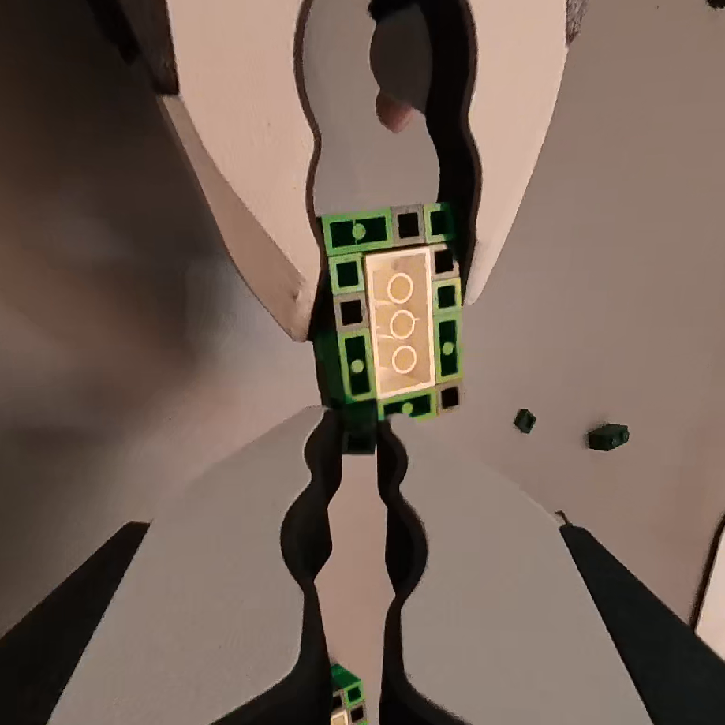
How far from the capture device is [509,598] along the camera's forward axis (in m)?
0.078

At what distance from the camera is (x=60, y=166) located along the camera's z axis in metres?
0.178

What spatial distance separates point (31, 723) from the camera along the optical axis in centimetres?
6.1

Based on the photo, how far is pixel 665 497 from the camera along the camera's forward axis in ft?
1.096

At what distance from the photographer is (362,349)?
14.6cm

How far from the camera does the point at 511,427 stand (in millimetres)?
270
